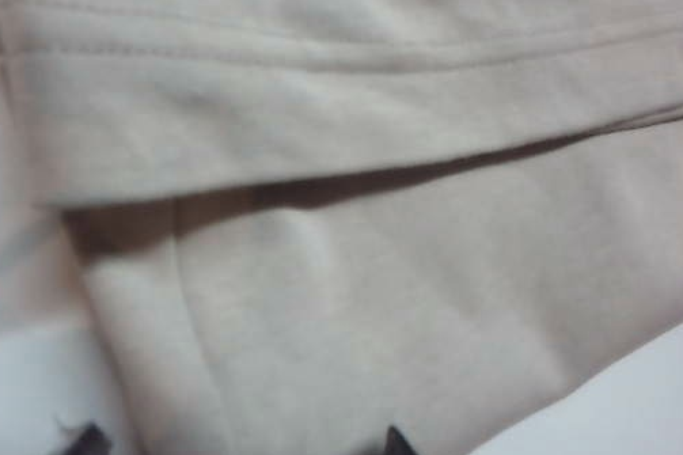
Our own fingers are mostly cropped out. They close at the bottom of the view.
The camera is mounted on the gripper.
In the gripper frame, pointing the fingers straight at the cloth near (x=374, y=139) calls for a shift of 24 mm to the right and 31 mm up.
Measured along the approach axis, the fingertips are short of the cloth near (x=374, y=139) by 49 mm.
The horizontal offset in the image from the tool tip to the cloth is 24 mm to the right.
